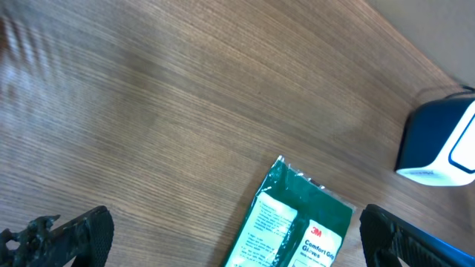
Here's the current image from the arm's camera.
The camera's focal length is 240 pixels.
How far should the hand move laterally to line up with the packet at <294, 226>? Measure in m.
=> 0.065 right
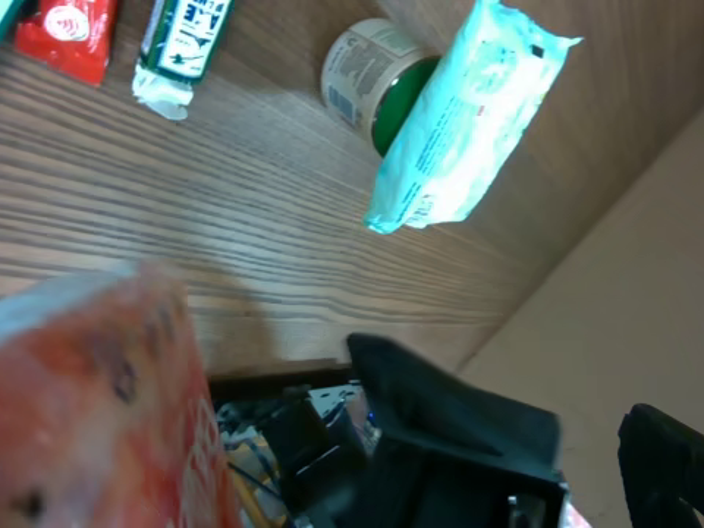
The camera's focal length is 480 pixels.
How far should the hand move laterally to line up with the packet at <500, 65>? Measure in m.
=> 0.056 right
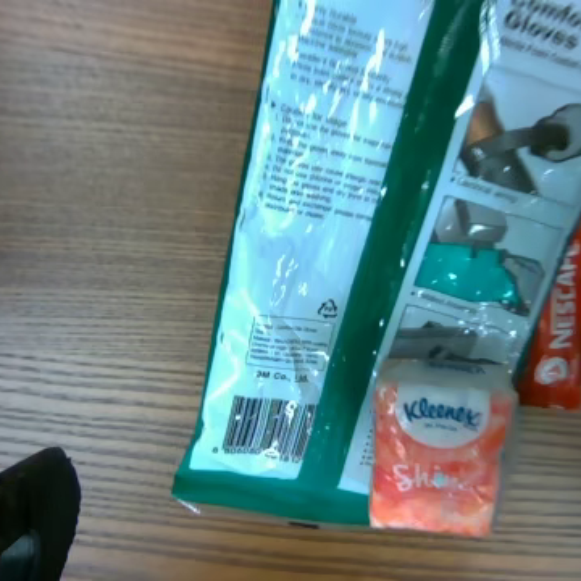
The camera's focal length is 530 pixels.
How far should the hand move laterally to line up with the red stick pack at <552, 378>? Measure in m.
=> 0.090 right
